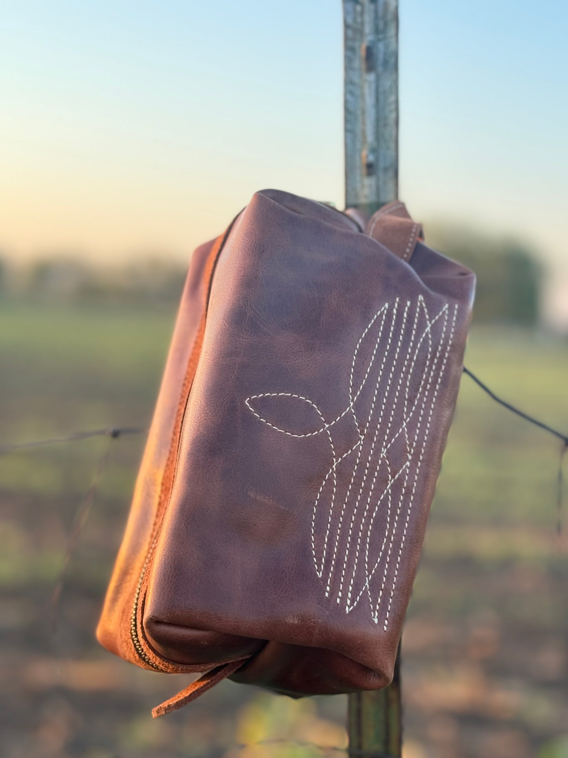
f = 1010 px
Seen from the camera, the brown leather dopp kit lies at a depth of 50.5 centimeters.
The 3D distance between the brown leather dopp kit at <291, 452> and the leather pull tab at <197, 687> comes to 13.1 centimeters.
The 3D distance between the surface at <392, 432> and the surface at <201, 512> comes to 10.8 centimeters.
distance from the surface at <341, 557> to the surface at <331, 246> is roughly 16.4 centimeters
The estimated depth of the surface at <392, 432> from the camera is 52.5 centimeters.
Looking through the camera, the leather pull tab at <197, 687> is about 51.5 centimeters away.
